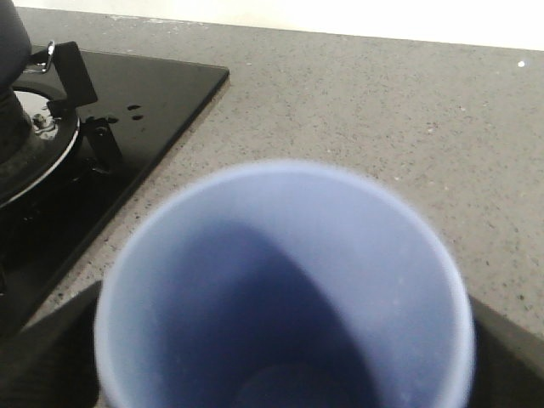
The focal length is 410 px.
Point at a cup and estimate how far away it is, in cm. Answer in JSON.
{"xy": [289, 281], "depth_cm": 13.8}
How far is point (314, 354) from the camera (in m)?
0.152
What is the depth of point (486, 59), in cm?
38.2
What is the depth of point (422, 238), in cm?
10.2
